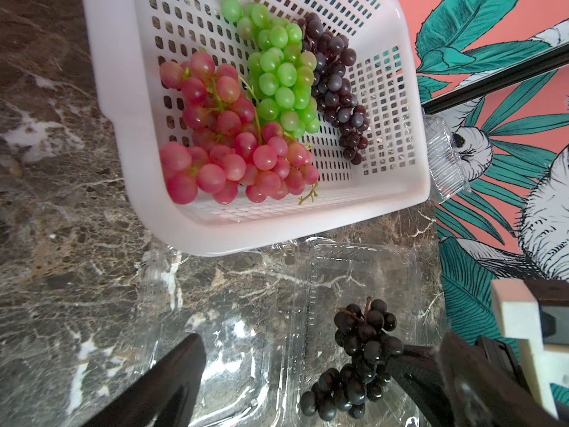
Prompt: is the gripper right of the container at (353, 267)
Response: No

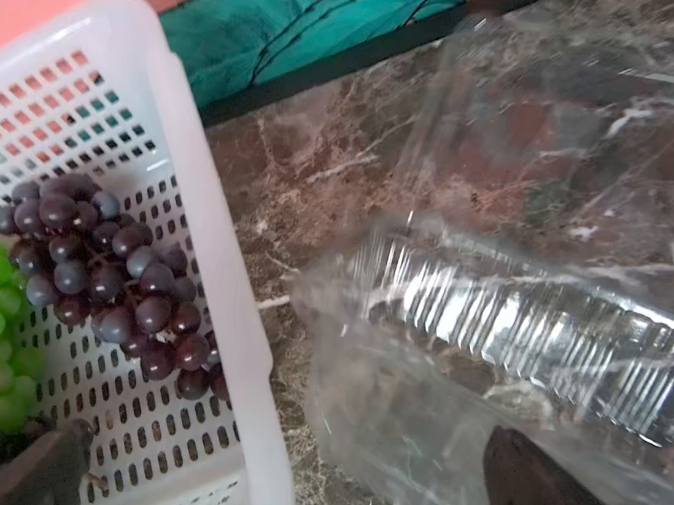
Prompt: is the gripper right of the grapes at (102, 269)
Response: Yes

